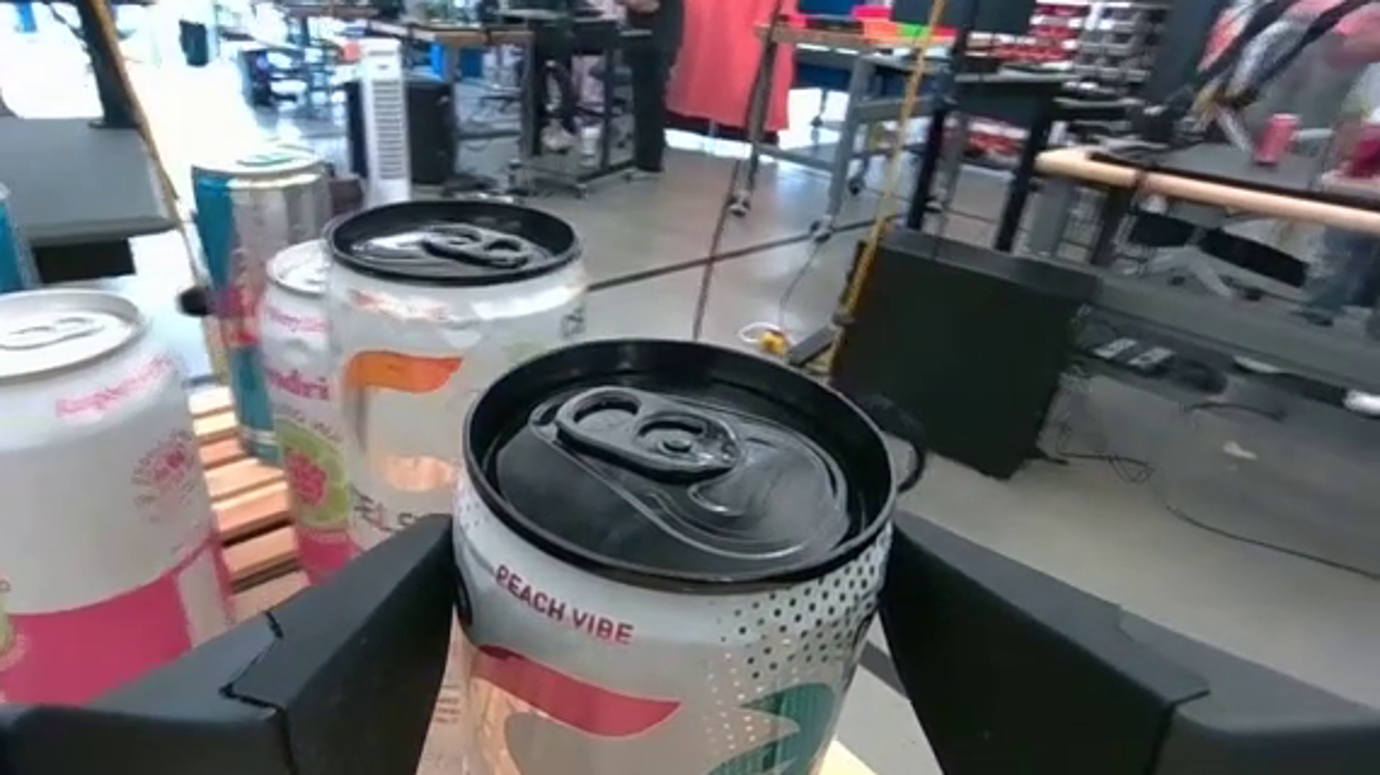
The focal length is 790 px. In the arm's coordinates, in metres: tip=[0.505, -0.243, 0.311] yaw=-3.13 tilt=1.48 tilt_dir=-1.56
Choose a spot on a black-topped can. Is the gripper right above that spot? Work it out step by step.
Black-topped can: at (664, 570)
Where the gripper would land: (673, 538)
Error right in the image ~ -0.004 m
Error up in the image ~ -0.027 m
Image right, in the arm's axes = (cos(yaw), sin(yaw)) = (cos(-3.13), sin(-3.13)) = (-1.000, -0.012)
Image up, in the arm's axes = (-sin(yaw), cos(yaw)) = (0.012, -1.000)
Move = error right * image right + error up * image up = -0.004 * (-1.000, -0.012) + (-0.027) * (0.012, -1.000) = (0.004, 0.027) m
Goal = tip + move = (0.505, -0.243) + (0.004, 0.027) = (0.509, -0.216) m
Distance to move = sqrt(0.004**2 + 0.027**2) = 0.027 m
Lined up (within 0.02 m)? 0.027 >= 0.02, so no
